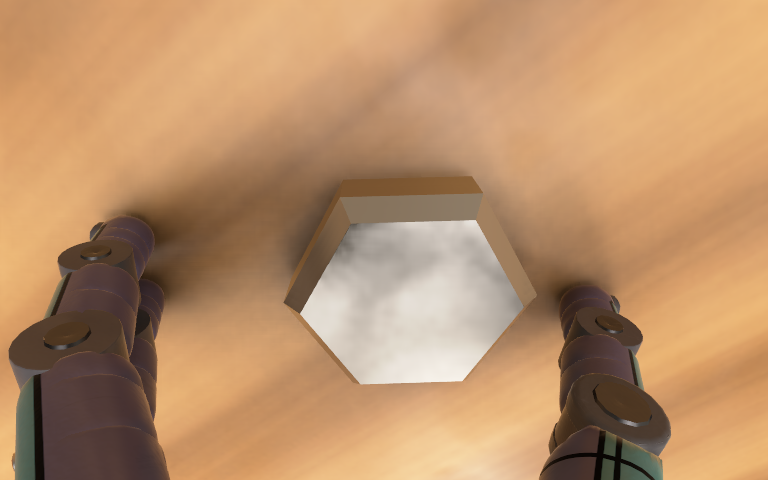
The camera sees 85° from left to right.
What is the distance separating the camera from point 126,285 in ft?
0.220

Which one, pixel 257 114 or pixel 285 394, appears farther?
pixel 285 394

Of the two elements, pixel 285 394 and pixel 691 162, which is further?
pixel 285 394

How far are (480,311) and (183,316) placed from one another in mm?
68

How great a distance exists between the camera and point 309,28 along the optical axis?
0.073 meters

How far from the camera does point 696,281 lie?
0.098m

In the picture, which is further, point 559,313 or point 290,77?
point 559,313

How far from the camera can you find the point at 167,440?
0.118 meters

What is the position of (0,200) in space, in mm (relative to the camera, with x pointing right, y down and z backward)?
(-78, -8, -85)

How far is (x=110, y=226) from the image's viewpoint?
0.080 metres

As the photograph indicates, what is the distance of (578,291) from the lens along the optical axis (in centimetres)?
9.4

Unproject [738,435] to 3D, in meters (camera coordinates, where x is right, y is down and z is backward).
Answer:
(0.103, 0.057, -0.122)

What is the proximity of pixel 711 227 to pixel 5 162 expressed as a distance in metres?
0.146

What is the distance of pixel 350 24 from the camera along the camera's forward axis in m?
0.073

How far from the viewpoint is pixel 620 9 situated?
72 millimetres

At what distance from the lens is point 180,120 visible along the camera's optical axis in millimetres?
79

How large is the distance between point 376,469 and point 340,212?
8.9cm

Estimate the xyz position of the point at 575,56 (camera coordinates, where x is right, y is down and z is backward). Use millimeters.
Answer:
(34, -33, -76)

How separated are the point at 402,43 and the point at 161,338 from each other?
86mm

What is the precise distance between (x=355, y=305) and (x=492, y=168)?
3.9 cm

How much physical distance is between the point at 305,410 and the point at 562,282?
0.243 ft
